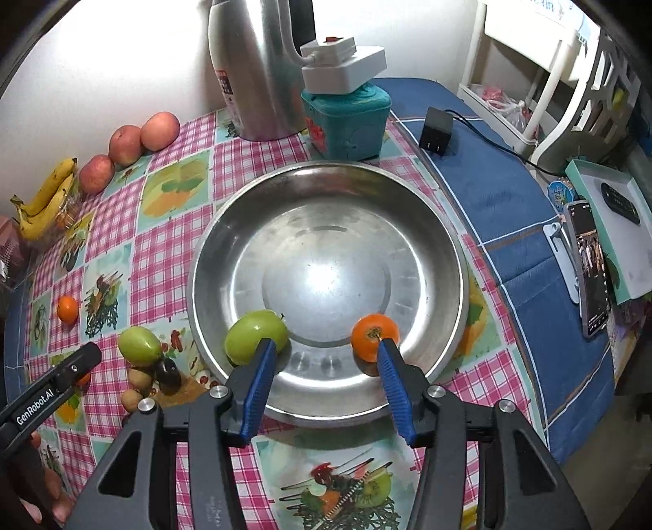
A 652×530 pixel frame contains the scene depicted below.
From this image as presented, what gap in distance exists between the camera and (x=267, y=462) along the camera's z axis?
0.533 feet

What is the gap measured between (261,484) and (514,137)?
0.626 meters

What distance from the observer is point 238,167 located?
0.281 metres

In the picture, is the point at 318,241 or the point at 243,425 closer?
the point at 243,425

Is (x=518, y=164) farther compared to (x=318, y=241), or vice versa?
(x=518, y=164)

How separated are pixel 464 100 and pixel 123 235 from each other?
69.5 cm

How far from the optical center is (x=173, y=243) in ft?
0.814

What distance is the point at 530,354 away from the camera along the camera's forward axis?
0.592 feet

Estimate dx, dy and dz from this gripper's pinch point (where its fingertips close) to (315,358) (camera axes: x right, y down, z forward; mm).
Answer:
(-9, 27, 68)

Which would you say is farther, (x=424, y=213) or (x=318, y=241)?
(x=318, y=241)

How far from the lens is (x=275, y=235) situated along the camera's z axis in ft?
0.791

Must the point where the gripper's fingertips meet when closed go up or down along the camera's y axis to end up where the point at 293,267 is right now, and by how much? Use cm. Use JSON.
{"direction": "up", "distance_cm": 4.8}

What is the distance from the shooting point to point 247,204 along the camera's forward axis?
0.229 metres

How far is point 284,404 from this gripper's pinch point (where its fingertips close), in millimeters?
69

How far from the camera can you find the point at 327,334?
20.4 centimetres

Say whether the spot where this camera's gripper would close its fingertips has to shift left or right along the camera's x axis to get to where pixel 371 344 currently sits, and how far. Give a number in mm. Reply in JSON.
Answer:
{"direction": "right", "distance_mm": 32}

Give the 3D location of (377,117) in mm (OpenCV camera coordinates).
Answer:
(54, -167, 213)

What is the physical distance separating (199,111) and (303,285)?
1.326 feet

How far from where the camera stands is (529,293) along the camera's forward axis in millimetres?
203

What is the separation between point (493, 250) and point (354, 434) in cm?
22.7

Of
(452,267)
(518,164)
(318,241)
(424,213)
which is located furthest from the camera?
(518,164)

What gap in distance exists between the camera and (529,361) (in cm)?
17.8

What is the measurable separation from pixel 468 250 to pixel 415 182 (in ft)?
0.328

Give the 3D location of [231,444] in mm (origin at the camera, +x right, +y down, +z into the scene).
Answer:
(-29, 51, 62)

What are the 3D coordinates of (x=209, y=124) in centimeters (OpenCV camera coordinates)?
(-20.0, -27.0, 33.8)

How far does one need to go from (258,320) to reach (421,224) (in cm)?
16.5

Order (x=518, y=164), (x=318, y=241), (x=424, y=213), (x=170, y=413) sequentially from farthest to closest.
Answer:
(x=518, y=164) → (x=318, y=241) → (x=424, y=213) → (x=170, y=413)
